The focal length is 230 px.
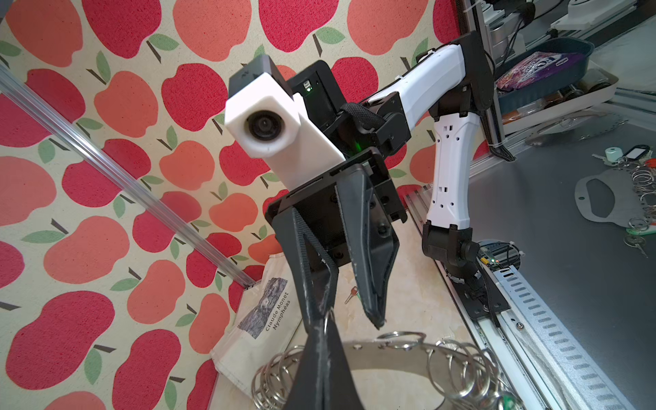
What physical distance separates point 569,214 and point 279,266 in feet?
2.443

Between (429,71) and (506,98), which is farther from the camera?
(506,98)

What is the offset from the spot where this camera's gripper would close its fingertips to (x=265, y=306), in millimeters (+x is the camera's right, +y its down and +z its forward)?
(-168, 239, 580)

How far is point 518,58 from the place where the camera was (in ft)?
2.242

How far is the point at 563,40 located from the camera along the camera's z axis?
0.620 metres

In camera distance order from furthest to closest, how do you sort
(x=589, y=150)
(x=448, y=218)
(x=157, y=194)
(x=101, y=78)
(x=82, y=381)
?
1. (x=157, y=194)
2. (x=101, y=78)
3. (x=589, y=150)
4. (x=82, y=381)
5. (x=448, y=218)

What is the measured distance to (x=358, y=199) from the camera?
0.447 feet

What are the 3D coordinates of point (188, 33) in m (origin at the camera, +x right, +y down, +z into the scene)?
(-0.319, -0.369, 0.543)

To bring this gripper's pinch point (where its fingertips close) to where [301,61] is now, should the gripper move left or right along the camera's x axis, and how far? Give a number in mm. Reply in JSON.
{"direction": "left", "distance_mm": 52}

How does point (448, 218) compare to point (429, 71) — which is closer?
point (429, 71)

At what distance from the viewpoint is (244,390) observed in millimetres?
562

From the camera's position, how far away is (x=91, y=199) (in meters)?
0.659

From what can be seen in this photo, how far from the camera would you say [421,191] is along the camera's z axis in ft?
2.467

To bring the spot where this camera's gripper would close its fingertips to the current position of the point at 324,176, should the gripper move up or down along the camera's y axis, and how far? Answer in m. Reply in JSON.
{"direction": "up", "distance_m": 0.067}

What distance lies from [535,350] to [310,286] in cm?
45.4

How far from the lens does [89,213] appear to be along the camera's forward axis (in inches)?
25.28

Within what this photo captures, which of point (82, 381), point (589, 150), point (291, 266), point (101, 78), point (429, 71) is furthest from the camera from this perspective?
point (101, 78)

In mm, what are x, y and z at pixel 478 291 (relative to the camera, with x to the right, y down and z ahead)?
(309, 168, 454)

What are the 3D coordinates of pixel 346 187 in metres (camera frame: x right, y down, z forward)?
(0.015, -0.008, 0.145)

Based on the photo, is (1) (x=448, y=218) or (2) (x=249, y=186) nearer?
(1) (x=448, y=218)

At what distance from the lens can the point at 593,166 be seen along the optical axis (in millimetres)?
504

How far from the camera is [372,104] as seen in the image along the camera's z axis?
1.015 ft

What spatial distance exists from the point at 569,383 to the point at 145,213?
1065 mm

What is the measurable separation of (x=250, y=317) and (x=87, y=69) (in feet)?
2.460

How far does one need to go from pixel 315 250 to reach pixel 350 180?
0.054 m

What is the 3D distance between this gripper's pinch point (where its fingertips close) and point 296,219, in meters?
0.075

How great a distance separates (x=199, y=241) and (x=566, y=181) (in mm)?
1091
